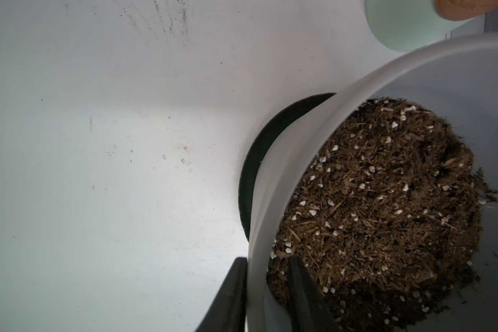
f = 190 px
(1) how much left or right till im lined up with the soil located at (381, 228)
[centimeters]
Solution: 8.1 cm right.
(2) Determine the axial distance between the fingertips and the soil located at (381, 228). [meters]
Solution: Approx. 0.042 m.
